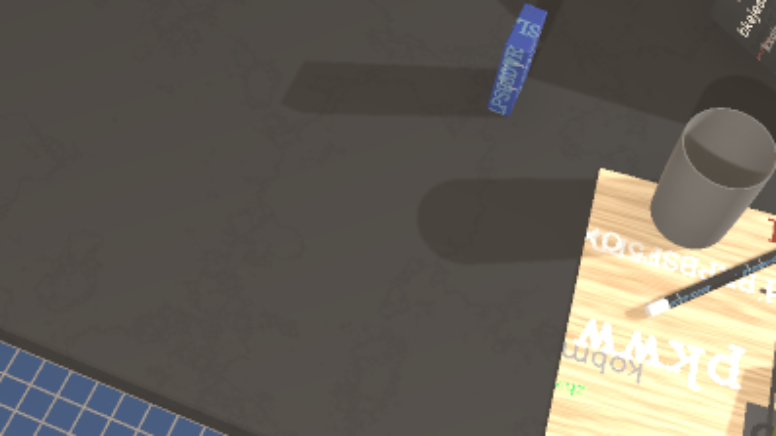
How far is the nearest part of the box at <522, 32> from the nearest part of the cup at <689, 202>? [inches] 4.6
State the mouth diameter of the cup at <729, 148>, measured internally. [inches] 2.4
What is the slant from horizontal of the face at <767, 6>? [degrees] 90
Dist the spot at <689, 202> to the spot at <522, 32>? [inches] 6.4
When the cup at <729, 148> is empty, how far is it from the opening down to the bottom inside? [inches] 3.3
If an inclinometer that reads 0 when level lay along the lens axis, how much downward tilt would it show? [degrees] 61
